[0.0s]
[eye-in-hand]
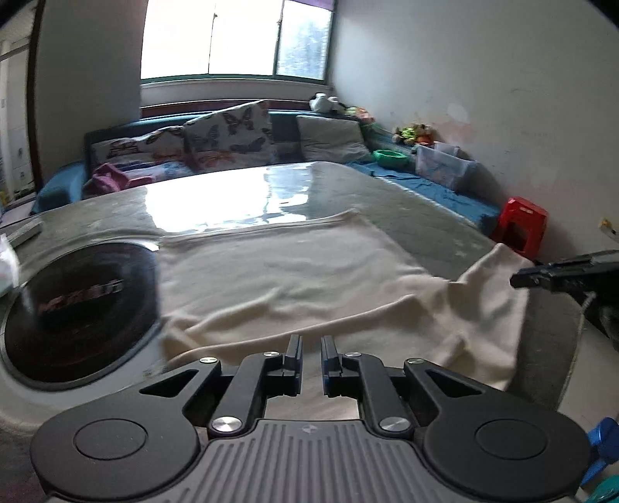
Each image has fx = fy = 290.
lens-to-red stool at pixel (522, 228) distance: 147.4 centimeters
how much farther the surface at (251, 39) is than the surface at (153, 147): 66.2 centimeters
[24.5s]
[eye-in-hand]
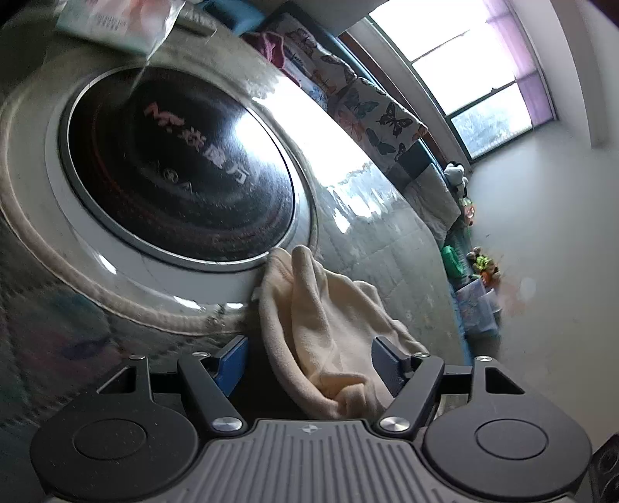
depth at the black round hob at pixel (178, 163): 18.8 centimeters
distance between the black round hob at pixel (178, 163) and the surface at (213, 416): 18.7 centimeters
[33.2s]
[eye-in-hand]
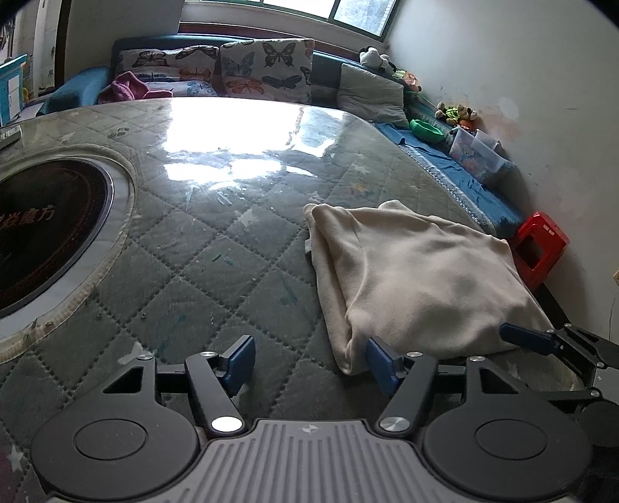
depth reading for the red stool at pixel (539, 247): 134.6 centimeters
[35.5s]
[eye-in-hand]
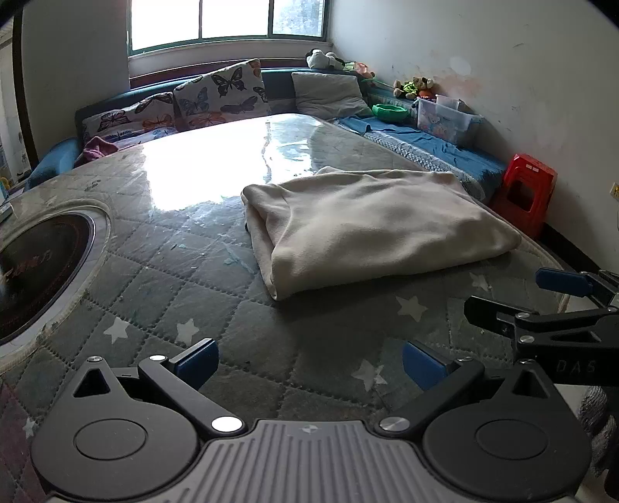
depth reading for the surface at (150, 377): 7.6 centimeters
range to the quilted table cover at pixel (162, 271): 22.9 centimeters
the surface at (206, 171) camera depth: 38.0 centimeters
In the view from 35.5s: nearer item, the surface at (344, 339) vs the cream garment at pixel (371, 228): The surface at (344, 339)
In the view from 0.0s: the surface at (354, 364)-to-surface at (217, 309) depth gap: 13.1 centimeters
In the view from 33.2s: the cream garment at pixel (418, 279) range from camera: 22.3 centimeters
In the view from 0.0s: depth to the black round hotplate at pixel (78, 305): 22.5 centimeters
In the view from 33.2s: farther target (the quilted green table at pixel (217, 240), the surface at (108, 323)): The quilted green table at pixel (217, 240)
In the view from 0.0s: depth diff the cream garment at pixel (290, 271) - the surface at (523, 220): -110.5 centimeters
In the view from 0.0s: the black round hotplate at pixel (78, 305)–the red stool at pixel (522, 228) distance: 206.2 centimeters
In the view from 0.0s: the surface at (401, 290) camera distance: 28.7 centimeters
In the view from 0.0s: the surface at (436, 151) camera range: 182.4 centimeters
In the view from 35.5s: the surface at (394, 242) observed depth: 23.8 centimeters
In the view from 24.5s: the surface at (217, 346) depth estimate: 15.7 centimeters
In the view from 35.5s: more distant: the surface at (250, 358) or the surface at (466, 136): The surface at (466, 136)
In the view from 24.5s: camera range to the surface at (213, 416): 6.4 centimeters
